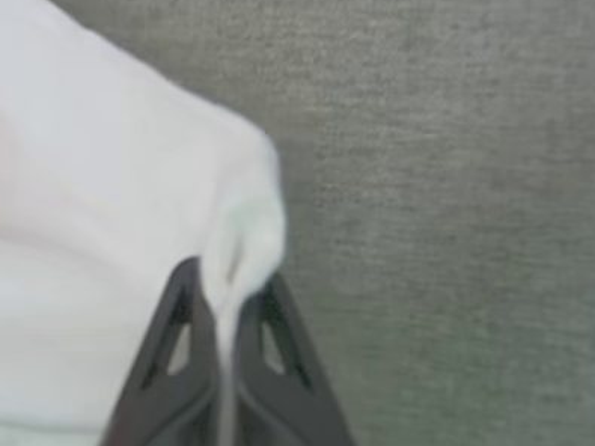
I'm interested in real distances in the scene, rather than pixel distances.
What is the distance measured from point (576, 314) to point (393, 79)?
5.5 centimetres

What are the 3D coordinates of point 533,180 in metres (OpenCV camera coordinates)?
(0.043, -0.008, 0.142)

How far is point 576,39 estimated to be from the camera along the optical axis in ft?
0.47

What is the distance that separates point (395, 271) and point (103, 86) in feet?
0.21

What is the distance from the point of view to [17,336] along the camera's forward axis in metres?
0.11

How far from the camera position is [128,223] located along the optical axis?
0.12 m

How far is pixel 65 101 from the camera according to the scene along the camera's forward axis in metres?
0.12

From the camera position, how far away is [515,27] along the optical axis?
14.4 centimetres

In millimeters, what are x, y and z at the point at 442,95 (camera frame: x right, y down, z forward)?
(27, -24, 144)

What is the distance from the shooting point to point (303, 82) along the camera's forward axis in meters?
0.15

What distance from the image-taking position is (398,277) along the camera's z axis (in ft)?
0.47

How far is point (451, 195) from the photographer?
0.14 meters

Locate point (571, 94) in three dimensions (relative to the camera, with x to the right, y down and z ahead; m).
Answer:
(0.050, -0.024, 0.142)

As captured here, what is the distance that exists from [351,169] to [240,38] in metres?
0.04

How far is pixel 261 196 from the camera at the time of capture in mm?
106

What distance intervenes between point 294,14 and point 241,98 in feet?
0.06
